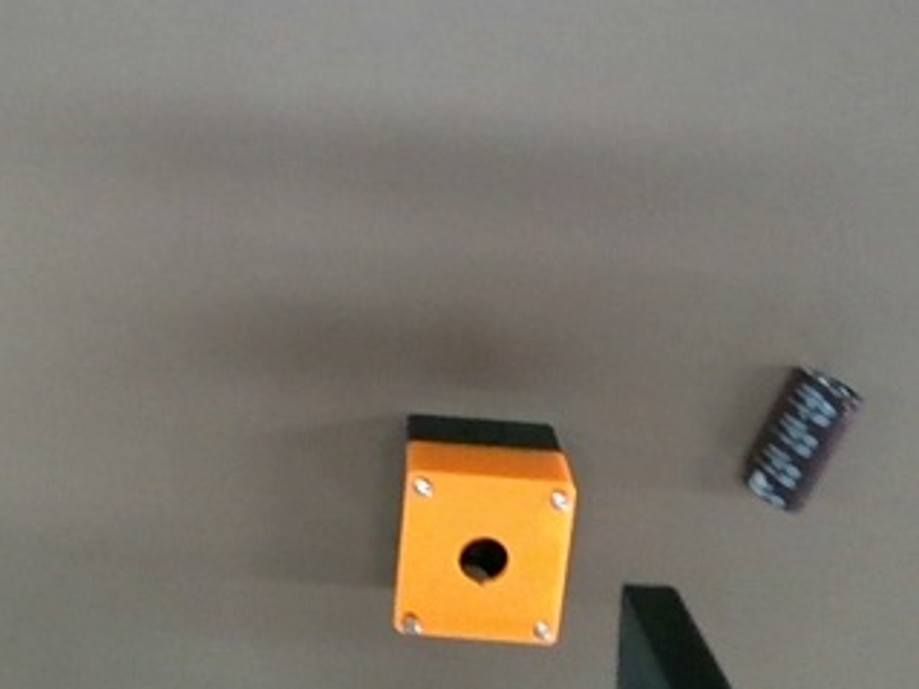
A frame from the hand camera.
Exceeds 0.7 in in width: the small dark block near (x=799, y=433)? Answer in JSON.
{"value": true}

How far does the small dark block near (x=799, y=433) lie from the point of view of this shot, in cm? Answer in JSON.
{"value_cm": 50.2}

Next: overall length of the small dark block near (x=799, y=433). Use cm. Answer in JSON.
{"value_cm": 6.3}

